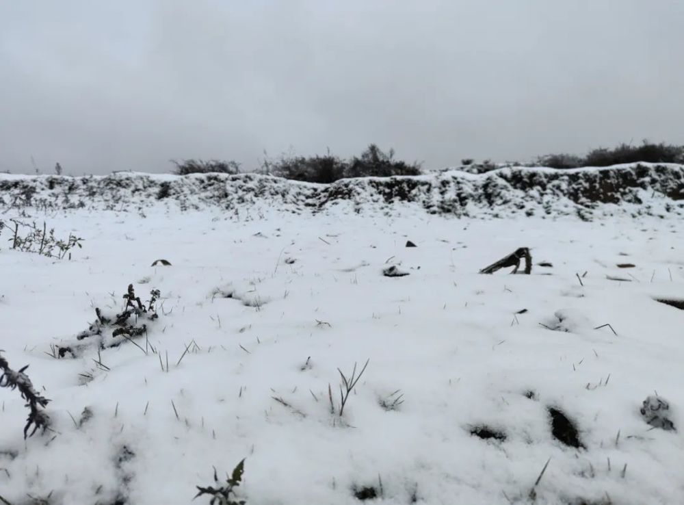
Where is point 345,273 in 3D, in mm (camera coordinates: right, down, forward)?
(38, 258, 4309)

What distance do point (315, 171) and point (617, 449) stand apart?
51.7ft

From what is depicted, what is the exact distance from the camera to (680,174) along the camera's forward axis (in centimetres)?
1052

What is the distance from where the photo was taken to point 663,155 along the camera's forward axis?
15.6 meters

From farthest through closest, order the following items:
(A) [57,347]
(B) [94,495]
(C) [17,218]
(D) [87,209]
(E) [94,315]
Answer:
(D) [87,209]
(C) [17,218]
(E) [94,315]
(A) [57,347]
(B) [94,495]

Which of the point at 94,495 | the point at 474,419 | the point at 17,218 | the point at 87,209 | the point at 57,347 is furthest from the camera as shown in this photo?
the point at 87,209

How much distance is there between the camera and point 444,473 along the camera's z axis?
1.20 metres

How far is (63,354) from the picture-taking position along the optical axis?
81.3 inches

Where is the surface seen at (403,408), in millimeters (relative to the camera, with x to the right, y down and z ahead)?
(262, 666, 1493)

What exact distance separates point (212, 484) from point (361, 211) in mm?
10234

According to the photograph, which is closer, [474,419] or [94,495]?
[94,495]

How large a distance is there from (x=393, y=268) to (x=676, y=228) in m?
7.72

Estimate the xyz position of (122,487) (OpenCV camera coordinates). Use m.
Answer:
(-0.75, 0.80, 1.19)

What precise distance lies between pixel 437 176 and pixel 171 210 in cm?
916

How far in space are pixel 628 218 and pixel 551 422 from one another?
1022 centimetres

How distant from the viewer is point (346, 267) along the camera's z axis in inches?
189

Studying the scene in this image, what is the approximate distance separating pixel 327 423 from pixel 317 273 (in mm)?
3015

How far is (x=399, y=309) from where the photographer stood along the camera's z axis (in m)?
2.62

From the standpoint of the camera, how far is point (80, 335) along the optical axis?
7.23ft

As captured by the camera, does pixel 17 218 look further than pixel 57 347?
Yes

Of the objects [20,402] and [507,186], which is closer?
[20,402]

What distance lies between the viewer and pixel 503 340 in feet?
6.61

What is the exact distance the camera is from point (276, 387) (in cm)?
161
